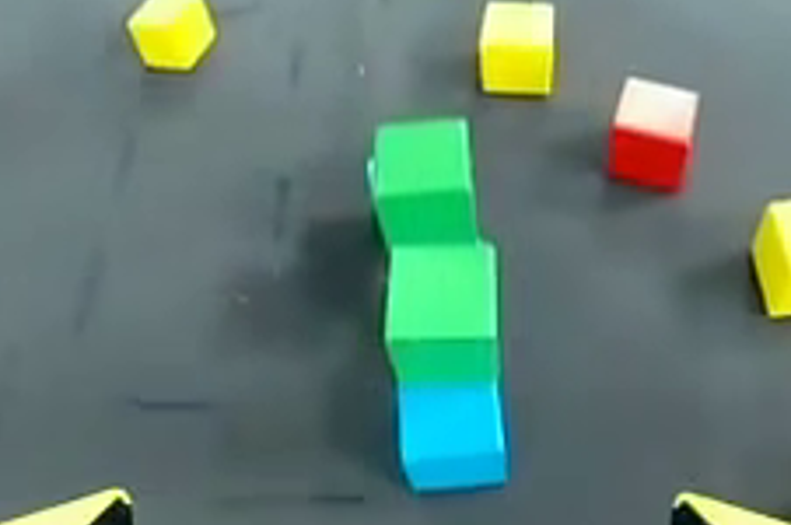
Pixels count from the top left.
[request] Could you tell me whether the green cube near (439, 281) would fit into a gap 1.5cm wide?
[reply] nope
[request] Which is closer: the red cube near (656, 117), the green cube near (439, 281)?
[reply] Closer: the green cube
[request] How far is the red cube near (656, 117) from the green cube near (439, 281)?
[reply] ~4.7in
